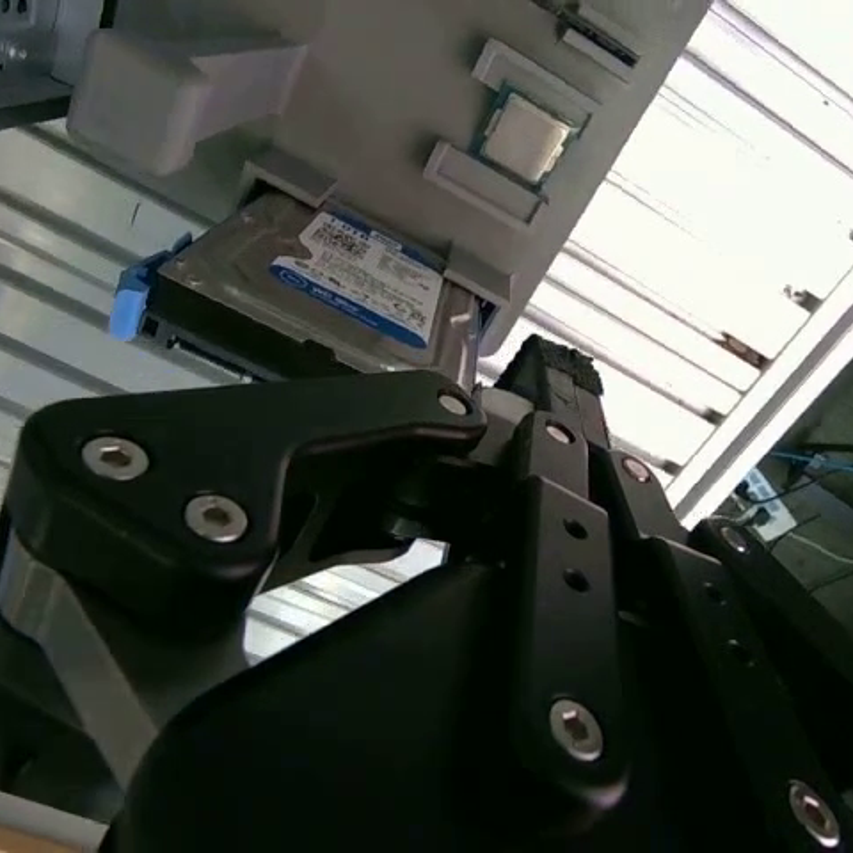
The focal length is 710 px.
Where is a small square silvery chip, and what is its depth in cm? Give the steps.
Position in the image: (526, 137)
Opposite edges: (491, 121), (558, 157)
Apparent size = √((558 - 491)² + (157 - 121)²) = 76 px
Physical size ≈ 3.4 cm
Distance from the camera = focal length × physical size / apparent size = 710 × 3.4 / 76 = 31.8 cm
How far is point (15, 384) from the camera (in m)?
0.392
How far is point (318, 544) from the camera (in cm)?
10.1
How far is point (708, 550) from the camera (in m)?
0.115
